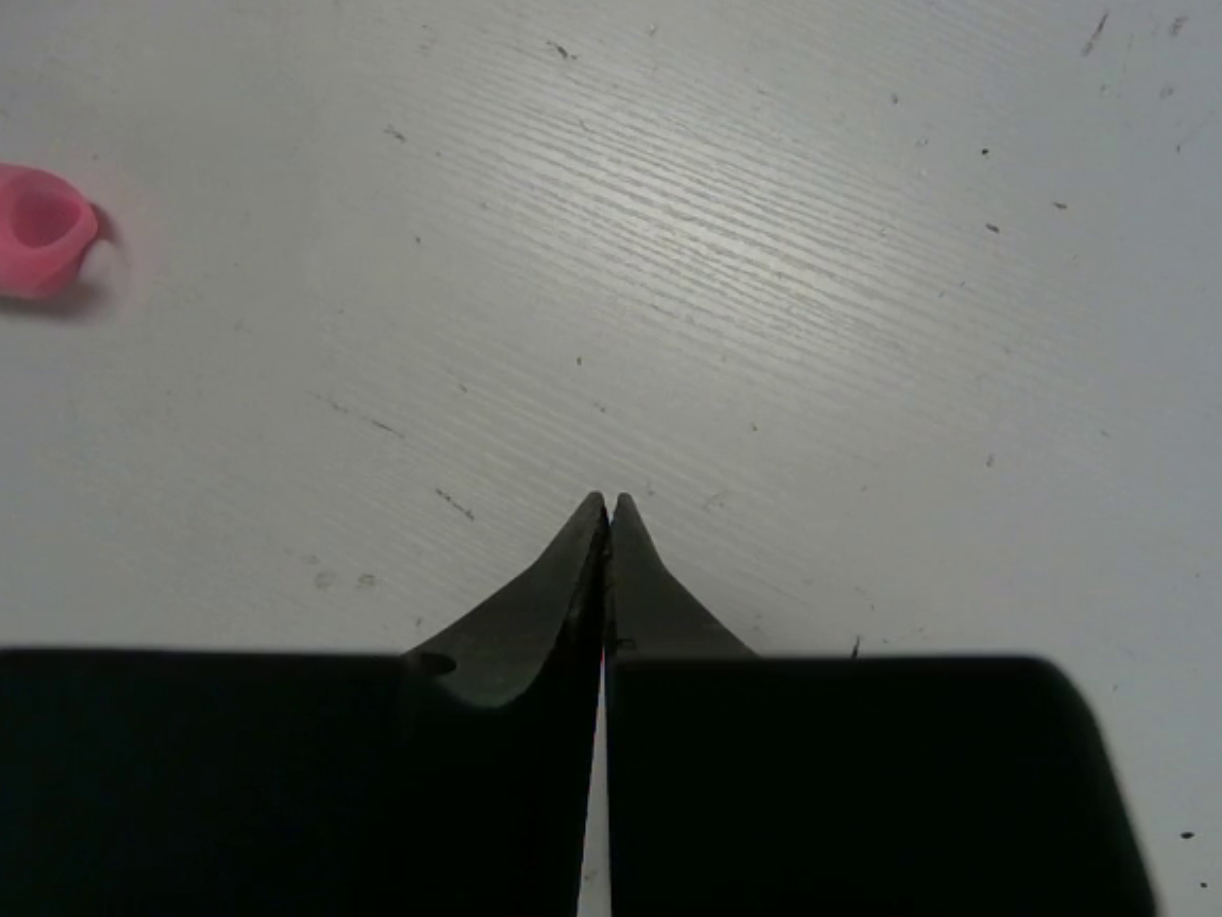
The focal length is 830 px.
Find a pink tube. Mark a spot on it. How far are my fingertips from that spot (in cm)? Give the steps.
Where the fingertips would meet: at (608, 513), depth ≈ 14.9 cm
Pink tube: at (28, 221), depth ≈ 26.0 cm
Forward = object depth − fingertip depth = 26.0 − 14.9 = 11.1 cm
Right of the fingertips ≈ -18.9 cm
Down from the fingertips ≈ -7.9 cm
Distance = √(forward² + right² + down²) = √(11.1² + (-18.9)² + (-7.9)²) = 23.3 cm
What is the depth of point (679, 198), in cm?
27.0
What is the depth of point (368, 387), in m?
0.279
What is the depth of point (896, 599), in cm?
26.5
